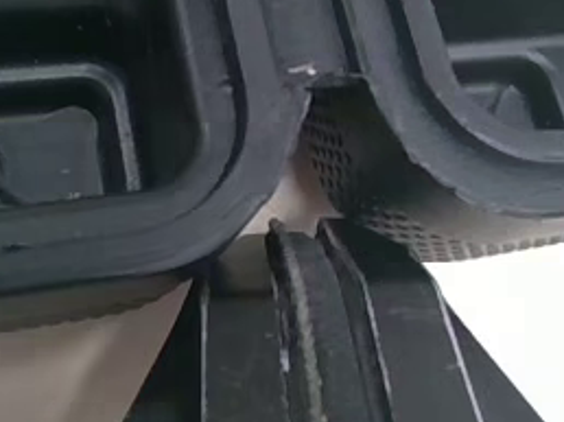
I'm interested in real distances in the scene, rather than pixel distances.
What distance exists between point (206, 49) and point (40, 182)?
0.026 m

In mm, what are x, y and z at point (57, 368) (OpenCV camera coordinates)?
(-26, 18, 101)

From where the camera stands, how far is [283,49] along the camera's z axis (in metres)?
0.082

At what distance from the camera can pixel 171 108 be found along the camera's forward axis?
8.2 centimetres

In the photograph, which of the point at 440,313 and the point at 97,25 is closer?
the point at 440,313

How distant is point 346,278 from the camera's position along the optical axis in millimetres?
75

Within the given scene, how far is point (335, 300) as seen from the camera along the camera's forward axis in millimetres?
73

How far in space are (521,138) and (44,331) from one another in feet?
0.192

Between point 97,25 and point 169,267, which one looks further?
point 97,25

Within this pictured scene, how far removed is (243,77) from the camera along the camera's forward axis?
0.259 feet

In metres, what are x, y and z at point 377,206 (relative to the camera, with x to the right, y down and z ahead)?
(0.010, -0.001, 0.092)

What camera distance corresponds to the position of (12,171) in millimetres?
92

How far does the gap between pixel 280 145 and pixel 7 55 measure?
0.128 feet

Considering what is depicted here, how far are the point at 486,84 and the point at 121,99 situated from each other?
1.81 inches

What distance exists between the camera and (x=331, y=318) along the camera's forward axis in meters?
0.071

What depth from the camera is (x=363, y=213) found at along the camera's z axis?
97mm

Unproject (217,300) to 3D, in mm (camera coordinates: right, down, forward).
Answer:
(-5, 7, 73)

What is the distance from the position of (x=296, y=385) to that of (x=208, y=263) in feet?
0.046

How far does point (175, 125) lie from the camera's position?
0.267 feet

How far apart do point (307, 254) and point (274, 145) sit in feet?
0.034
